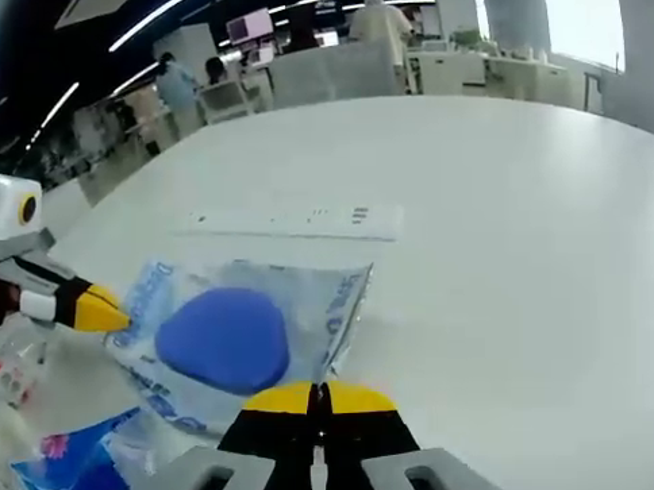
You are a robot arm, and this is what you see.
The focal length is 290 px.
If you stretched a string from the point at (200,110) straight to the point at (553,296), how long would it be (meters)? Around 3.594 meters, point to point.
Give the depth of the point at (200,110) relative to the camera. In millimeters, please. 2892 millimeters.
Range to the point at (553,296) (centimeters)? The camera is 15.4 centimeters from the point at (553,296).
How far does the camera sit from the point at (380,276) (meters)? Approximately 0.207 meters.
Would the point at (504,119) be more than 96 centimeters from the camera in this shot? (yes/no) No.
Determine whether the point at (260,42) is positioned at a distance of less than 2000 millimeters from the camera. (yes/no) No.
